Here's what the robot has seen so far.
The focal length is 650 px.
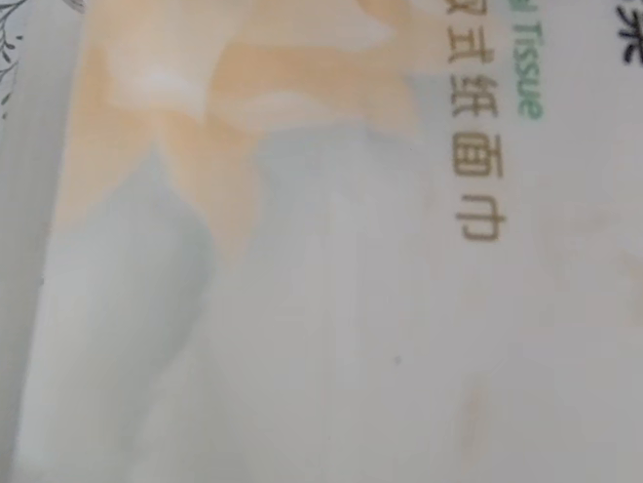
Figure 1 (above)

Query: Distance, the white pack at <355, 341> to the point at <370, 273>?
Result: 0.8 centimeters.
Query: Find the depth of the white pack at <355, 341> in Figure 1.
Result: 7.0 centimeters.
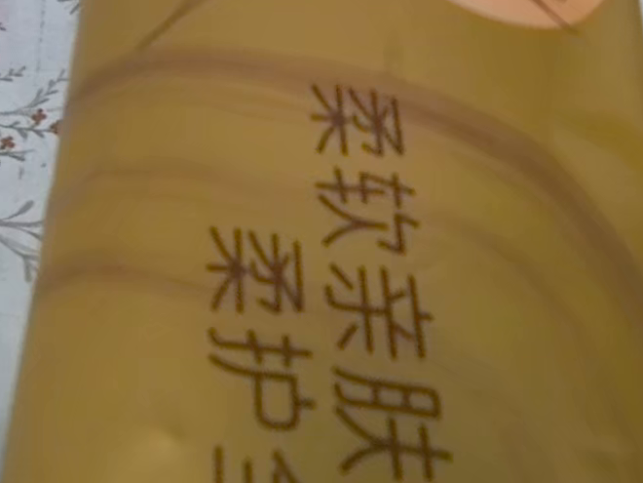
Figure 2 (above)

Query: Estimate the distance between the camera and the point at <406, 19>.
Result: 8.0 centimeters.
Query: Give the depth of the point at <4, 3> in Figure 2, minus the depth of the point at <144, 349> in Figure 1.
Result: 12.9 centimeters.
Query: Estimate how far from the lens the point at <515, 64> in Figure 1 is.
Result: 8.3 centimeters.
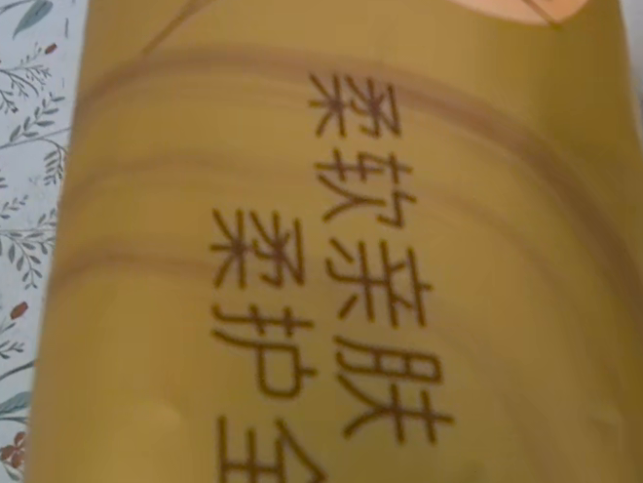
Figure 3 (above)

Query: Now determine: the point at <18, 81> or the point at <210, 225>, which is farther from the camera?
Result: The point at <18, 81>.
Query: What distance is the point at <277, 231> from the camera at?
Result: 6.9 centimeters.
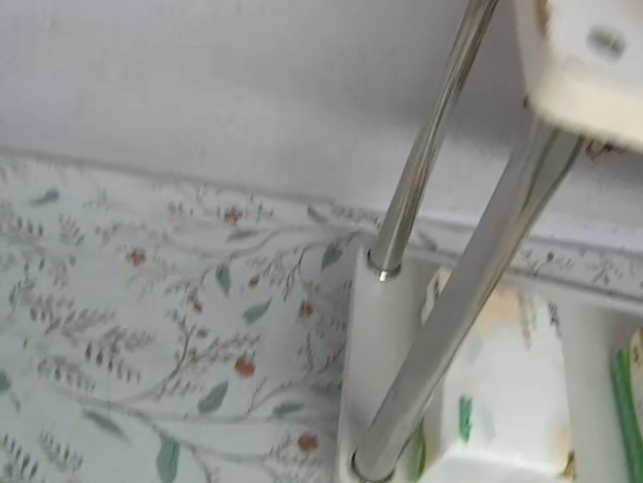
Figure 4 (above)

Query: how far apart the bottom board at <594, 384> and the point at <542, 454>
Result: 13.8 centimeters.
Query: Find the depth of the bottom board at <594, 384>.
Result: 46.9 centimeters.
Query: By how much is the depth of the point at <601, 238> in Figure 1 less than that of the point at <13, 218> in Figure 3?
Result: 29.7 centimeters.
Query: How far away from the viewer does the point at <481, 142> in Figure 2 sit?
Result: 7.2 centimeters.
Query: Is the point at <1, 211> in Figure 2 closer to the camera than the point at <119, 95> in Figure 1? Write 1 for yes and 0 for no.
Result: 0
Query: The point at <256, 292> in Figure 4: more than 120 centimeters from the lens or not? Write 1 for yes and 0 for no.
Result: 0
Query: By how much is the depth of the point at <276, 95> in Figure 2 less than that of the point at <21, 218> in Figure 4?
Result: 47.8 centimeters.
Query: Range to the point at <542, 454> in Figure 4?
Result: 35.7 centimeters.
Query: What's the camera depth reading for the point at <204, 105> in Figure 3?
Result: 7.8 centimeters.
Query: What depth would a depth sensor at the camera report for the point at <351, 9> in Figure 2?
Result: 8.2 centimeters.
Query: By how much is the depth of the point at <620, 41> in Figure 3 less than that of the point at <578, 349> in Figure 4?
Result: 39.9 centimeters.
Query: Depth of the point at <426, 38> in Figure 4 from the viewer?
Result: 53.0 centimeters.
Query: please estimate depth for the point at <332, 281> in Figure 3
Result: 6.6 centimeters.
